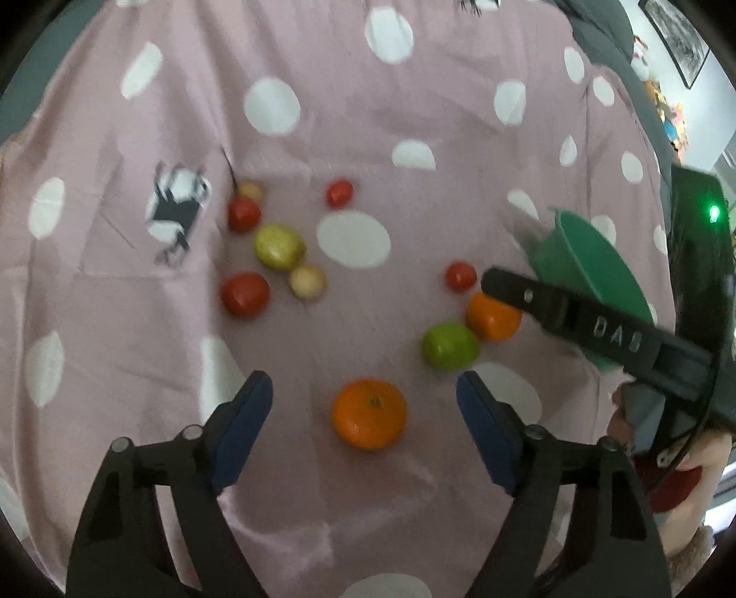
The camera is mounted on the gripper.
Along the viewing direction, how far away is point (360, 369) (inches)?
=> 7.3 inches.
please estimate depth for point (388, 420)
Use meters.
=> 0.139 meters.
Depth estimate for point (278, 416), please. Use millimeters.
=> 151 millimeters.
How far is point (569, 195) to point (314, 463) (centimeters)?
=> 57.0 centimeters.
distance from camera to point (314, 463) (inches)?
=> 5.5 inches.
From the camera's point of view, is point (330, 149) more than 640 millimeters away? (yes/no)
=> No.
